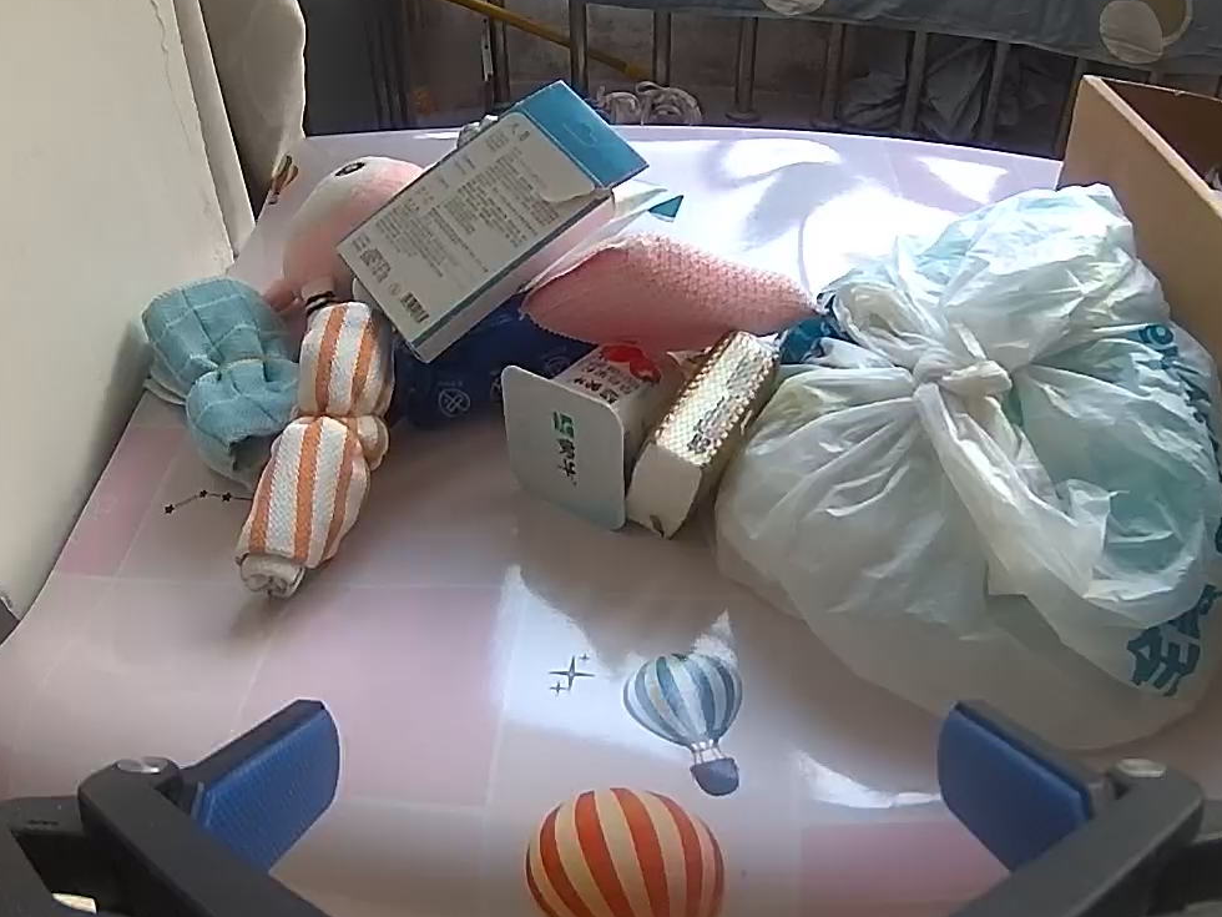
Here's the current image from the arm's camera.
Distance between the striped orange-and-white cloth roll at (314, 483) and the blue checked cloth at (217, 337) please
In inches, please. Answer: Around 5.8 inches
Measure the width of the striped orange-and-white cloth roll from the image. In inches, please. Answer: Around 1.6 inches
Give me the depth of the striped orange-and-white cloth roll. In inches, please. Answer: Around 13.9 inches
